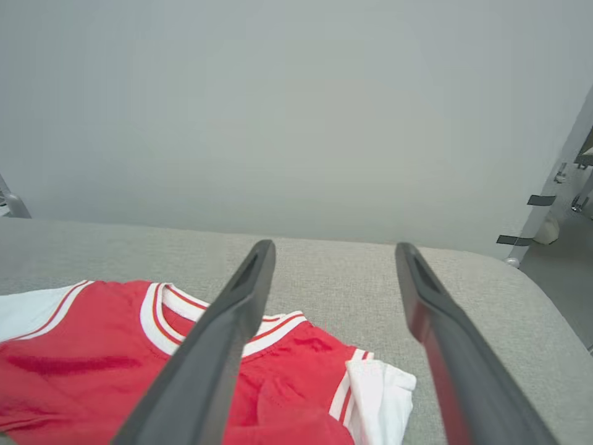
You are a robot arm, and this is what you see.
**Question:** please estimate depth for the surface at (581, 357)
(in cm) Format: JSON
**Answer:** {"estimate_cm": 28.6}

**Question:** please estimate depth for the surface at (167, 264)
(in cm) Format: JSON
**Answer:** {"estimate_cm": 38.7}

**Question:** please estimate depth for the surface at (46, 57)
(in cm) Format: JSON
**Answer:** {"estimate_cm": 55.6}

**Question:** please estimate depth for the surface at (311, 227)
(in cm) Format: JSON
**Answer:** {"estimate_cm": 63.8}

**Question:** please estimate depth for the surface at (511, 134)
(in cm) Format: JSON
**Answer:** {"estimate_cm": 45.1}

